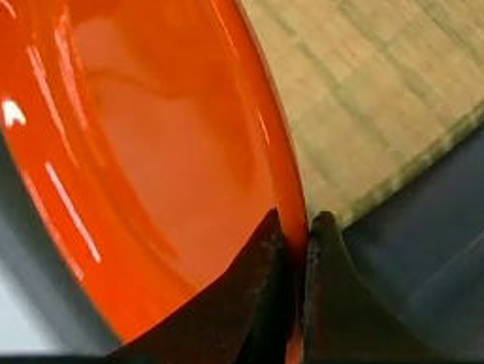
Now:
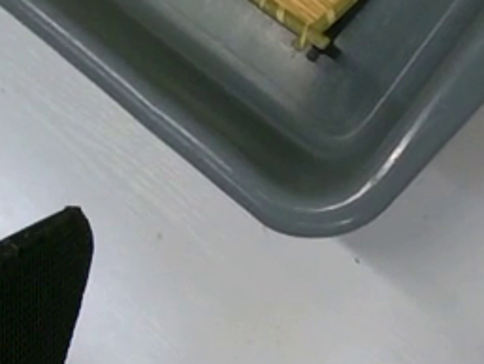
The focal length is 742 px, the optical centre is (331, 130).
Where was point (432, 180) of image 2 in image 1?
out of view
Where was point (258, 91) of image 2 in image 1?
hidden
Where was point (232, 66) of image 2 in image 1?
hidden
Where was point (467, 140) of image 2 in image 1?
out of view
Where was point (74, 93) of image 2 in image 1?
hidden
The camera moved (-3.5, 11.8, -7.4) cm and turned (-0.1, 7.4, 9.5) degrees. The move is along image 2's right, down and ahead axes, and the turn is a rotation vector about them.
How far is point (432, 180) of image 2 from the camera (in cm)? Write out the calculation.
Same point in image 1: out of view, so can't triangulate
Depth by eye ≈ 48.7 cm
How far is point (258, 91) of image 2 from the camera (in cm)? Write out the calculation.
Same point in image 1: hidden, so can't triangulate
Depth by eye ≈ 49.2 cm
